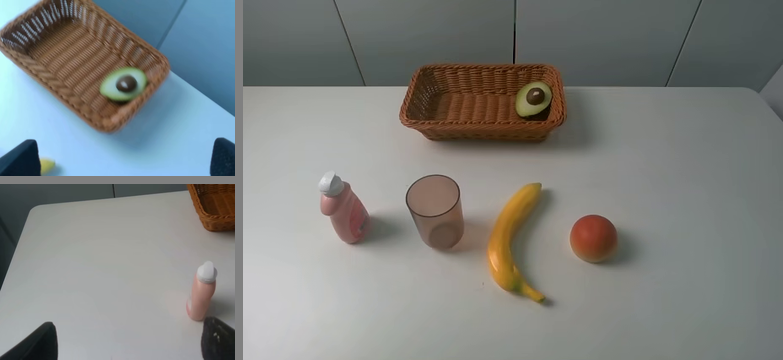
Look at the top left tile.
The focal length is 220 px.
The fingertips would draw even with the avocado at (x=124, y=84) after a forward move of 11 in.
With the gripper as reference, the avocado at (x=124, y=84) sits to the right.
